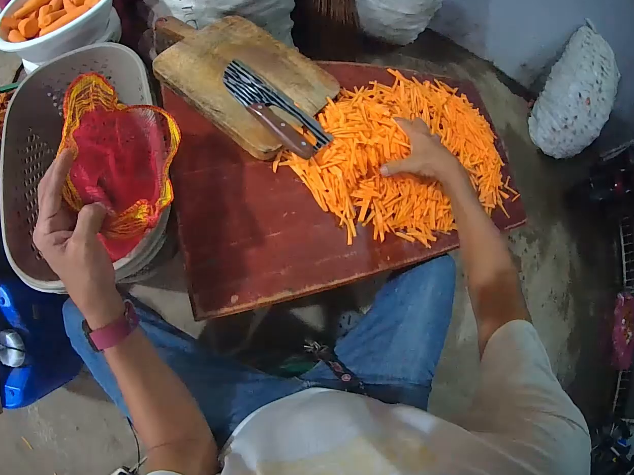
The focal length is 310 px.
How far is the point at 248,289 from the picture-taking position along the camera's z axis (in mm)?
442

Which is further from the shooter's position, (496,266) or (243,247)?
(243,247)

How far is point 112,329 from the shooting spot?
0.269 meters

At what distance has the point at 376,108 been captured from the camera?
56.5 cm

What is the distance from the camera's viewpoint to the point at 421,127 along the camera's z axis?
53.4 centimetres

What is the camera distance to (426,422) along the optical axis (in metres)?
0.286

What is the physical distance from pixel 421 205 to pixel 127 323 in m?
0.513

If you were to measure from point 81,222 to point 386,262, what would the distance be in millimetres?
457

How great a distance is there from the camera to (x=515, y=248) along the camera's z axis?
4.438 ft

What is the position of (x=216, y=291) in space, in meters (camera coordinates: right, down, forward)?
(-0.143, 0.078, 0.424)

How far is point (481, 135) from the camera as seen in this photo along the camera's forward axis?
2.137 feet

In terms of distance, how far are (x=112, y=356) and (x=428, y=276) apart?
54.6cm

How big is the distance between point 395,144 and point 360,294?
2.028 feet

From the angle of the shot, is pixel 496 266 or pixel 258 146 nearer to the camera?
pixel 496 266

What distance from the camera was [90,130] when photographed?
288 millimetres

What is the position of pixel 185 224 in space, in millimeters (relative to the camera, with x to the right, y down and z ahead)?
(-190, -19, 425)

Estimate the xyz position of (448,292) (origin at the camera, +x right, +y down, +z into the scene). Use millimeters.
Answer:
(266, 109, 579)

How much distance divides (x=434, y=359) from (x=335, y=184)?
0.365 m

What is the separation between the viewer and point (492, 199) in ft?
2.231

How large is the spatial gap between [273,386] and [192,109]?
478 millimetres
